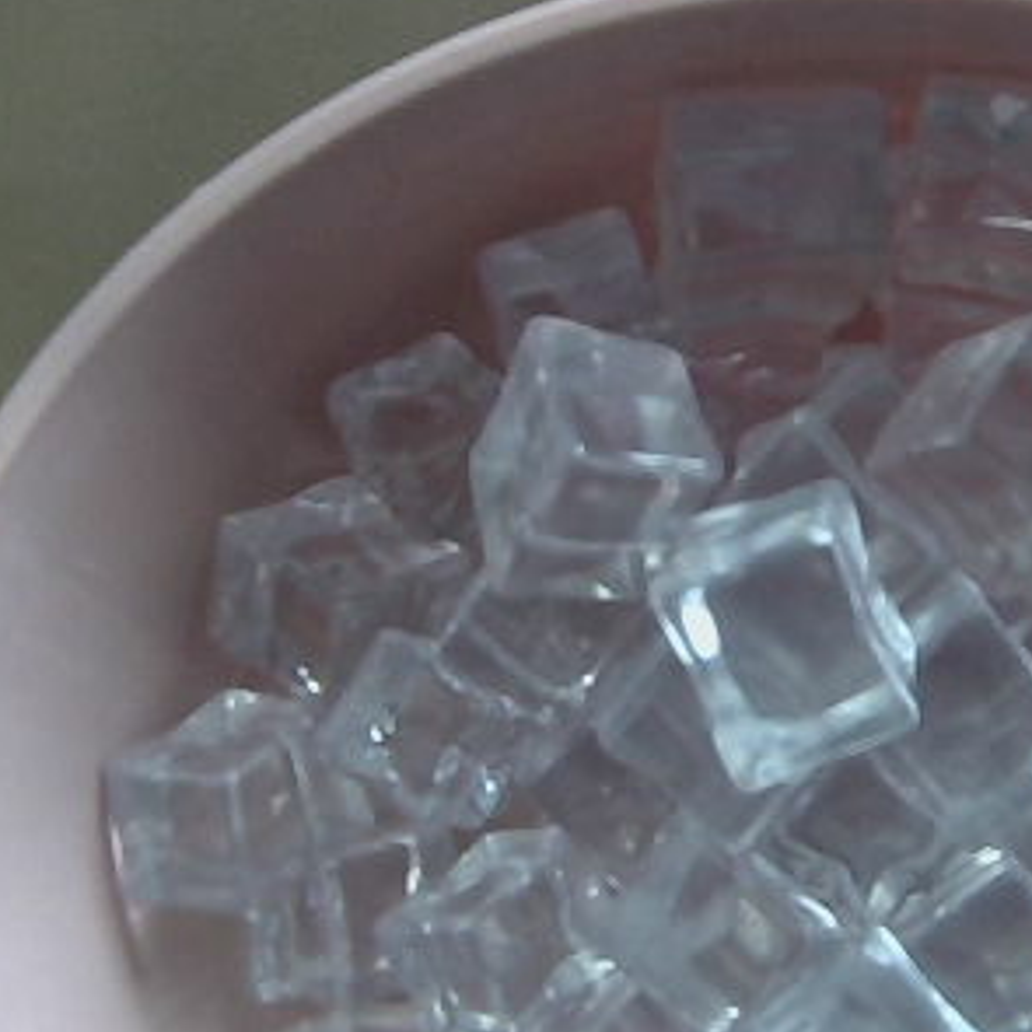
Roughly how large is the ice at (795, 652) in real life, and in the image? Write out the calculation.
Real size: about 2.9 cm
Opposite edges: (730, 504), (841, 754)
Size in the image = sqrt((841 - 730)^2 + (754 - 504)^2) = 274 px
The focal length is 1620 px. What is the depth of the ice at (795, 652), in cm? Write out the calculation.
Distance from the camera = focal length * real size / size in the image = 1620 * 2.9 / 274 = 17.1 cm
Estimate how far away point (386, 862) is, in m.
0.20
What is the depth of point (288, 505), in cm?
20.8
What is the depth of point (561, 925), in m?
0.20
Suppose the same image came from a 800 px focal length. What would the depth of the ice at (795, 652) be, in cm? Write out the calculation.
Distance from the camera = focal length * real size / size in the image = 800 * 2.9 / 274 = 8.5 cm
